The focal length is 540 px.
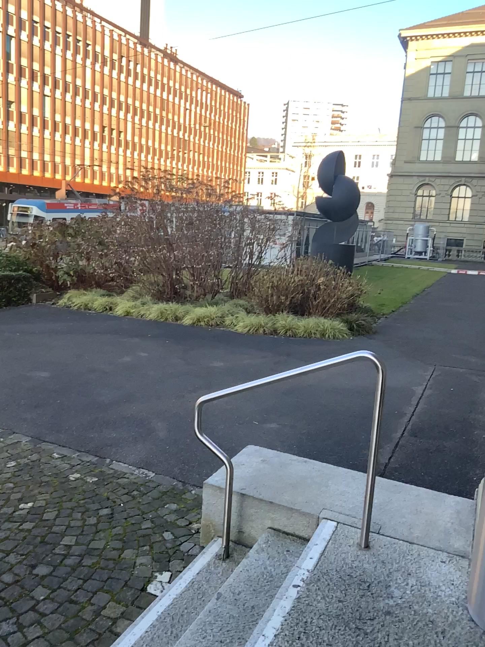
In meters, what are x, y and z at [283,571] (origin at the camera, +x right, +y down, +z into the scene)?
(0.20, 1.24, 2.63)

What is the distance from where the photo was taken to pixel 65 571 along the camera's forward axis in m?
2.98

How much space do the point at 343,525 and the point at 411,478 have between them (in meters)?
1.83

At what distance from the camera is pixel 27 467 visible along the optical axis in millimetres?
4168

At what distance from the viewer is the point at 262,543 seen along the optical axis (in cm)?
292

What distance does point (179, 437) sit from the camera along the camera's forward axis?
16.0ft

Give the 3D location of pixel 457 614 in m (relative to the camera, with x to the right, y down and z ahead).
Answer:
(0.90, 1.24, 2.23)

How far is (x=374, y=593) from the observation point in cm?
234

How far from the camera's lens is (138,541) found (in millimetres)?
3293

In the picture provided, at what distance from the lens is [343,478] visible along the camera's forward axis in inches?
134

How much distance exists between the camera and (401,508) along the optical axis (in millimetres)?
3084

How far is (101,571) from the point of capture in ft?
9.82

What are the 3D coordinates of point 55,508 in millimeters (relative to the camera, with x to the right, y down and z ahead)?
(-1249, 1286, 3611)

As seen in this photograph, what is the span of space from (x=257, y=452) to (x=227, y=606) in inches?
53.3
